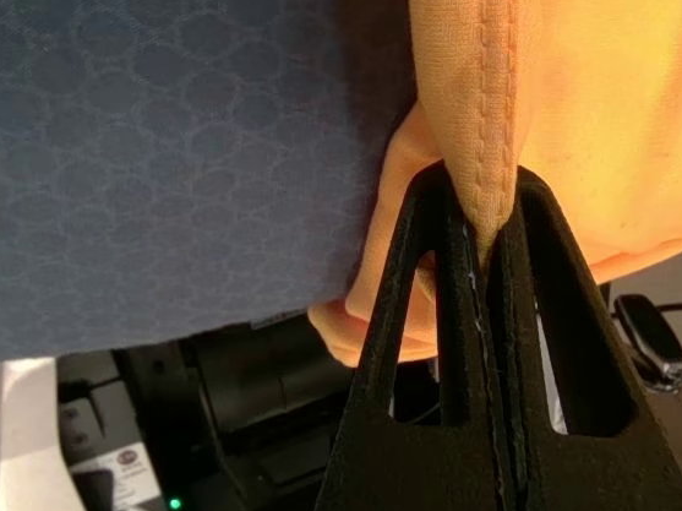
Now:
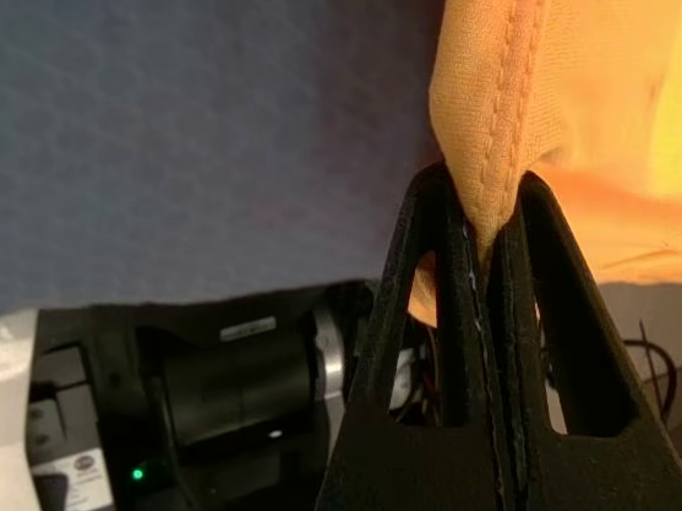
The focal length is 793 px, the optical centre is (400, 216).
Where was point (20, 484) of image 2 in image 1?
[60, 485]
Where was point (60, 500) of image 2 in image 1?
[107, 495]
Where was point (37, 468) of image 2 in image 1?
[78, 467]
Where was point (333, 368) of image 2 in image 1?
hidden
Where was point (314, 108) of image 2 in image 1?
[198, 126]
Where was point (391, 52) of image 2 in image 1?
[289, 44]
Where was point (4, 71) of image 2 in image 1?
out of view
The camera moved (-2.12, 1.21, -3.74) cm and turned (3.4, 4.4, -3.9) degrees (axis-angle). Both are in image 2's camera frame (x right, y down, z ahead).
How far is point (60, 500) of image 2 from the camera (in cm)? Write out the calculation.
In image 1: (107, 495)
Lens distortion: small
Without the rotation = (107, 495) rotated by (-3.4, -4.4, 3.9) degrees = (7, 535)
Disparity in x = 7 − 60 = -53 px
Pixels from centre = 7 − 400 = -393 px
Depth = (focal length × move right − pixels from centre × move ahead) / disparity = (793 × (-2.12) − (-393) × (-3.74)) / (-53) = (-1681.16 − 1469.82) / (-53) = -3150.98 / (-53) = 59.5 cm
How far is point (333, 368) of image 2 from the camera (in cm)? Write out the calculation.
In image 1: hidden, so can't triangulate
Depth by eye ≈ 67.2 cm
